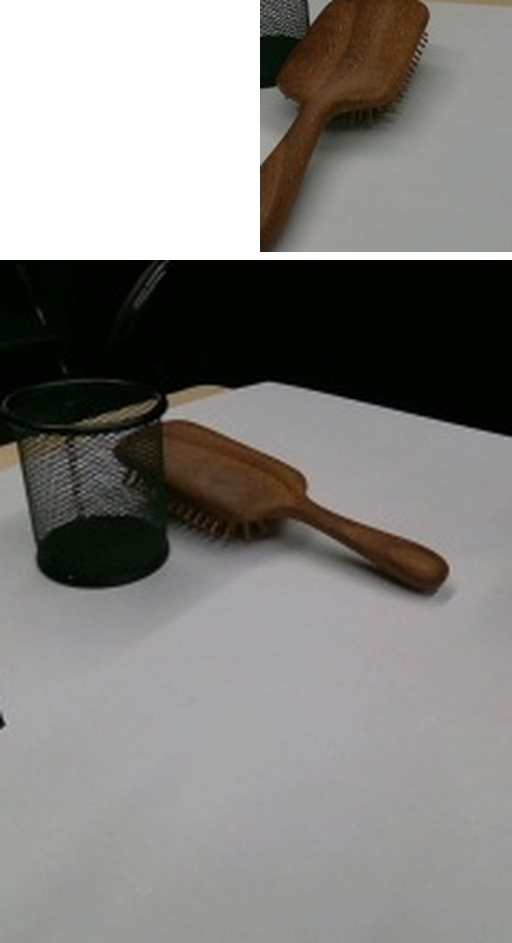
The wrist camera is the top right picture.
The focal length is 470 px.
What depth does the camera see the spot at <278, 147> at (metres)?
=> About 0.251 m from the camera.
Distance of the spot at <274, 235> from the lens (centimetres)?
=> The depth is 21.3 cm.
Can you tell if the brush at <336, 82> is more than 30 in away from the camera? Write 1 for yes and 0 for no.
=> 0
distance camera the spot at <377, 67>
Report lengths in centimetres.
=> Maybe 29.6 cm.
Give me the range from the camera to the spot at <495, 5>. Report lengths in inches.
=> 19.2 in, roughly.
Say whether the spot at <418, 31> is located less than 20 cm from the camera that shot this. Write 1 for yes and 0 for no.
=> 0
